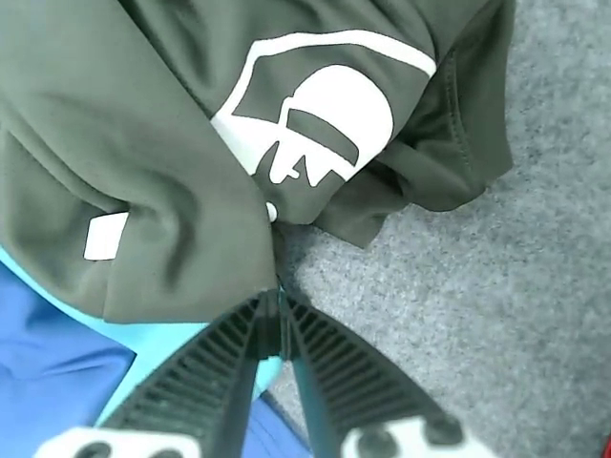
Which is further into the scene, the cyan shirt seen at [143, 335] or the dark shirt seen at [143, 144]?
the cyan shirt

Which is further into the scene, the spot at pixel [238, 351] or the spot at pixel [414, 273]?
the spot at pixel [414, 273]

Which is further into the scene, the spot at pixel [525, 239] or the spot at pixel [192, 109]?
the spot at pixel [525, 239]

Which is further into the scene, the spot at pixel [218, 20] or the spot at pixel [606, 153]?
the spot at pixel [606, 153]

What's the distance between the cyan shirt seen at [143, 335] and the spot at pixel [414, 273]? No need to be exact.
116 mm

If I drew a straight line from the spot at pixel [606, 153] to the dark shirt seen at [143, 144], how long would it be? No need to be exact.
182 mm

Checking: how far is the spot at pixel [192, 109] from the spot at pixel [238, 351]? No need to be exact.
69 mm

